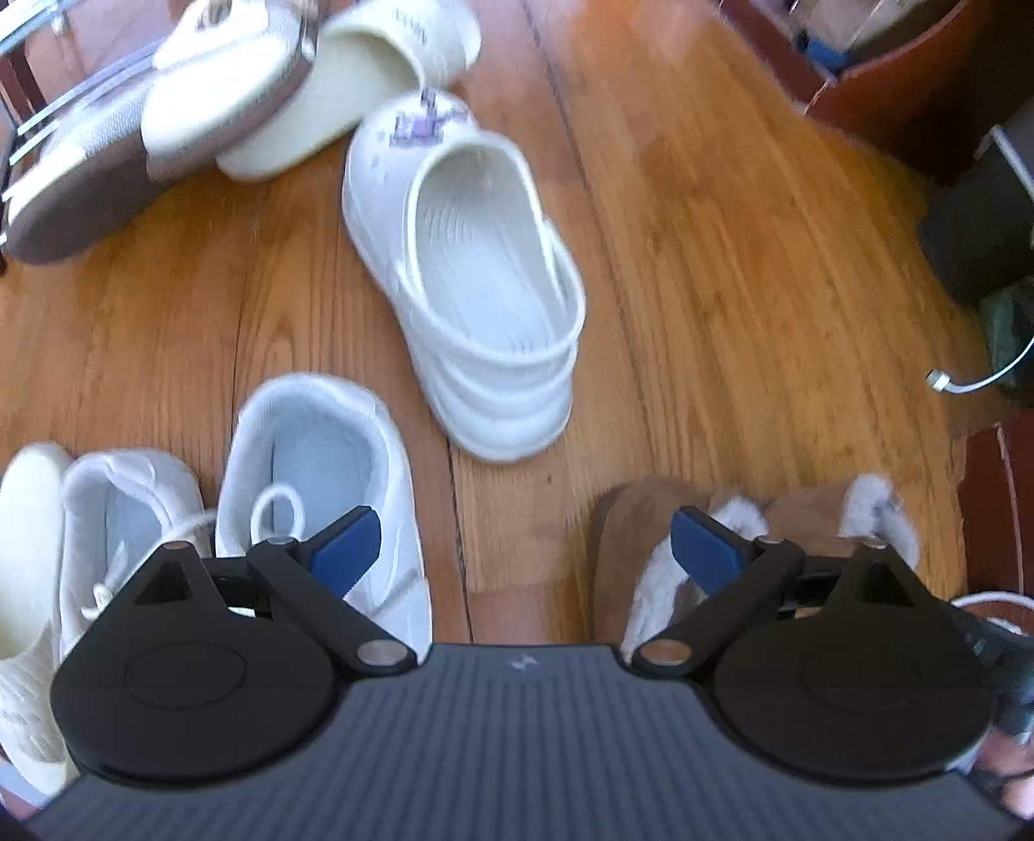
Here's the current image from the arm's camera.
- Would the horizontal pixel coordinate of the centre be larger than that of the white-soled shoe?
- yes
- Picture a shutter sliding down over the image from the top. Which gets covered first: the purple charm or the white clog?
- the purple charm
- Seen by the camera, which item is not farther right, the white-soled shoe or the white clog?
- the white-soled shoe
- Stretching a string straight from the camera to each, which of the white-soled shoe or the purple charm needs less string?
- the white-soled shoe
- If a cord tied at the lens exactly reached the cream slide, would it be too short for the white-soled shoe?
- no
